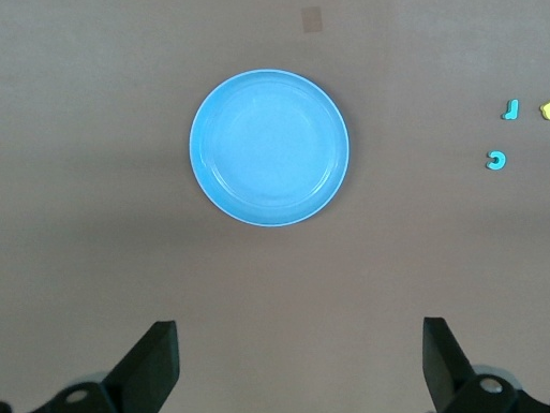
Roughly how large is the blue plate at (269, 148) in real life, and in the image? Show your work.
Real span ≈ 19.9 cm
Edges: (189, 148), (350, 148)
Span in the image = 350 − 189 = 161 px
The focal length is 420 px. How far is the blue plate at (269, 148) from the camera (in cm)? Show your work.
Distance from the camera = focal length × real span / span in the image = 420 × 19.9 / 161 = 51.9 cm
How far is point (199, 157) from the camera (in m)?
0.522
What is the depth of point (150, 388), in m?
0.126
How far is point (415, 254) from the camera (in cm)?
57.8
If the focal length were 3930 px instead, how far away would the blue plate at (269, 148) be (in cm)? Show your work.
Distance from the camera = focal length × real span / span in the image = 3930 × 19.9 / 161 = 485.8 cm
